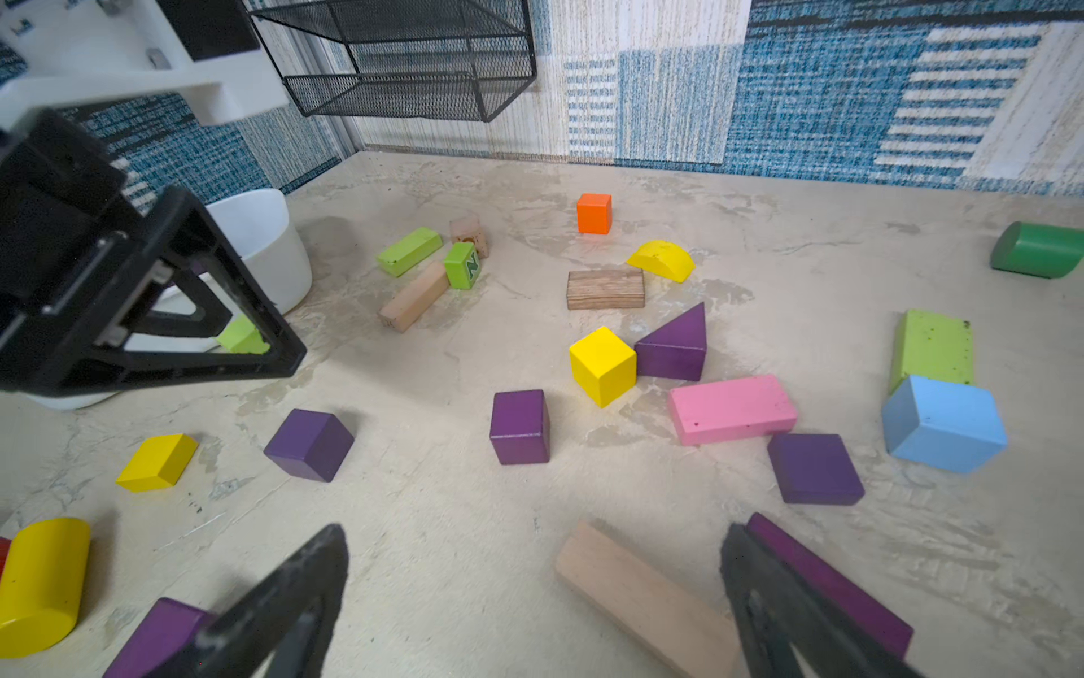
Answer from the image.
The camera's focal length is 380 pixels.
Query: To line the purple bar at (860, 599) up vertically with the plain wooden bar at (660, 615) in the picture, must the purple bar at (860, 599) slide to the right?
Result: no
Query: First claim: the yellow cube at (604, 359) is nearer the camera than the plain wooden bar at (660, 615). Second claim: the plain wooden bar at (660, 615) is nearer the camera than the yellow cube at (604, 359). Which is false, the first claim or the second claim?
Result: the first claim
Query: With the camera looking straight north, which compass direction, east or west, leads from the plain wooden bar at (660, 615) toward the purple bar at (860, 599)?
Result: east
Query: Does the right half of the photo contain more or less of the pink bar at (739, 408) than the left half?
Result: more
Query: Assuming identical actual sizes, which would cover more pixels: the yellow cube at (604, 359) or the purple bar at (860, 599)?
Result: the purple bar
